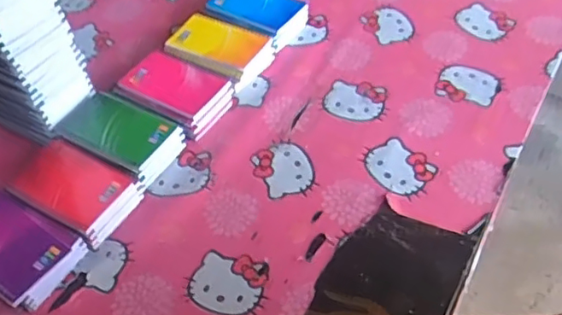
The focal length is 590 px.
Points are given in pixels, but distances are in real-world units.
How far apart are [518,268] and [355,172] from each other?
3.925ft

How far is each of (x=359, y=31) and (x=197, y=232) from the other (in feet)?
1.420

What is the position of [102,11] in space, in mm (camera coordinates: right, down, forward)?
(-293, -240, 973)

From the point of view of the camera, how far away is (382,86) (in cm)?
83.9

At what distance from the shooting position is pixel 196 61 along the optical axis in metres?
0.835

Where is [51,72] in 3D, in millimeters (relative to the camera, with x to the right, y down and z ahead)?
(-278, -104, 709)

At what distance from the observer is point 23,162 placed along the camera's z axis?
2.472ft

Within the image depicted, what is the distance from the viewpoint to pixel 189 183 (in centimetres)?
72.9

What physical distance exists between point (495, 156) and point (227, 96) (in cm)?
35.4

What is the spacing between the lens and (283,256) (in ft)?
2.171

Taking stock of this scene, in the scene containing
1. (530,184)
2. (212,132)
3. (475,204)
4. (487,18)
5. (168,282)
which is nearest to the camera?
(168,282)

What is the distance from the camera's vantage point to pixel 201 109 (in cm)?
76.7

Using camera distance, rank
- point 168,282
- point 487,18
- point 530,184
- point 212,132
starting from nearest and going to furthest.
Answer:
1. point 168,282
2. point 212,132
3. point 487,18
4. point 530,184

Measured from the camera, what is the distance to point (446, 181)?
0.731 m

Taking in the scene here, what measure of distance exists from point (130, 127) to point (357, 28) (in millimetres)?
397

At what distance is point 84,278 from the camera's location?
2.093 ft

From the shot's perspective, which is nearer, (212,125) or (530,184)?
(212,125)

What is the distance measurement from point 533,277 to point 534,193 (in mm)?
271

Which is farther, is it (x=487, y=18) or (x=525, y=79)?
(x=487, y=18)

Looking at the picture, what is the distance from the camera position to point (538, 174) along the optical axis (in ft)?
6.208

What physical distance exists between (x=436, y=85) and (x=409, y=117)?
7.9 cm

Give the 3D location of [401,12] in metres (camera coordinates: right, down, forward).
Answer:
(0.188, -0.228, 0.959)
